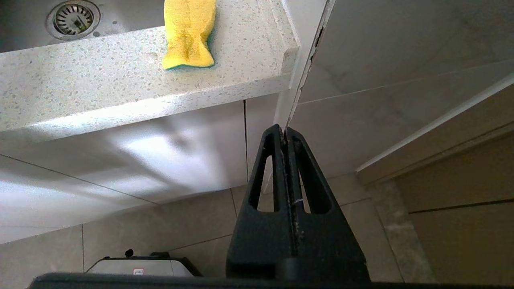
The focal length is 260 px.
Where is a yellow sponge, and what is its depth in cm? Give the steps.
Pixel: (190, 14)
Endpoints: (166, 33), (209, 35)
Apparent size = sqrt((209 - 166)^2 + (35 - 33)^2) = 43 px
Physical size ≈ 5.0 cm
Depth = focal length * physical size / apparent size = 260 * 5.0 / 43 = 30.2 cm
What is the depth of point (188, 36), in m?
0.298
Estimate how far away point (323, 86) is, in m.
0.327
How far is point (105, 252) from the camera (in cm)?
108.5
